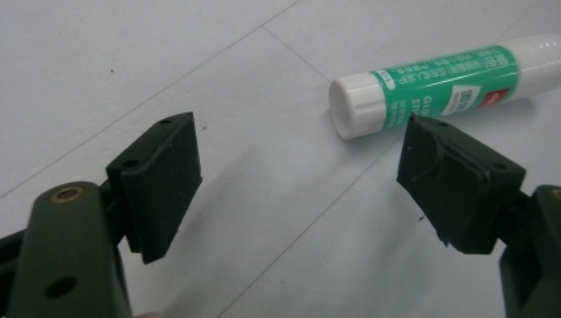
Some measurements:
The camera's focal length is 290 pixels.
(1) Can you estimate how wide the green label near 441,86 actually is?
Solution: about 22 mm
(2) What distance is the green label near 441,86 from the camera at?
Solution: about 108 mm
